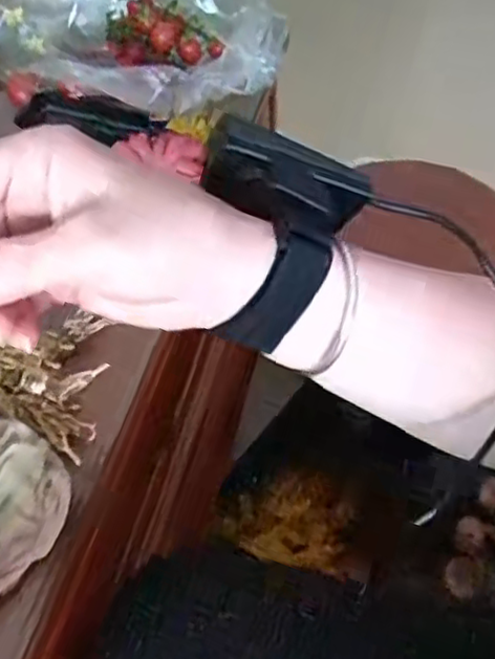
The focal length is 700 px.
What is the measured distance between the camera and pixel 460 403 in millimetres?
321

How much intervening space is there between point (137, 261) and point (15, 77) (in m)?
0.462

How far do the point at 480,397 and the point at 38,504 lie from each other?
0.759 ft

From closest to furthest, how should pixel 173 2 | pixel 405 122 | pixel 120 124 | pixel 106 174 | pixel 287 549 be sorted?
pixel 106 174 → pixel 120 124 → pixel 173 2 → pixel 287 549 → pixel 405 122

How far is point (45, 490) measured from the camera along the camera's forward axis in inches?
15.03

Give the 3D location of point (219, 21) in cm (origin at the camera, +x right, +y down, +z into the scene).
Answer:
(-2.7, -29.5, 65.5)

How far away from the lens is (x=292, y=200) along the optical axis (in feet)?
0.909

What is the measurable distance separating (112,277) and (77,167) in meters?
0.041

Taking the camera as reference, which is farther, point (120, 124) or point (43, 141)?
point (120, 124)

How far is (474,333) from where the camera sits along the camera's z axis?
1.033ft

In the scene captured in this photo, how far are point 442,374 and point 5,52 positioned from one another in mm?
509

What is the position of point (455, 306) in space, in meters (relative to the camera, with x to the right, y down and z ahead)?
(0.092, -0.010, 0.313)

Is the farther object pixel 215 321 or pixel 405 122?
pixel 405 122

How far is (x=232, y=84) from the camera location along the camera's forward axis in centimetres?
59.4

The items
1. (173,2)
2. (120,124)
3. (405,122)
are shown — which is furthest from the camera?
(405,122)

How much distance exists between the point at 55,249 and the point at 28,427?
194mm

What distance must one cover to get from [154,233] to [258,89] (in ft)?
1.267

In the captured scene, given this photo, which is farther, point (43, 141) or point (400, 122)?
point (400, 122)

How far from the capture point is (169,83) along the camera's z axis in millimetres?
605

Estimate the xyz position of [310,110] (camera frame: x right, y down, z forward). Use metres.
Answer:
(0.138, -0.478, 1.505)

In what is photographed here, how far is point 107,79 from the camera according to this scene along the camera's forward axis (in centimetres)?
59.3

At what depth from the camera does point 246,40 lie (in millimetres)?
661

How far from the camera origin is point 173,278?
264mm
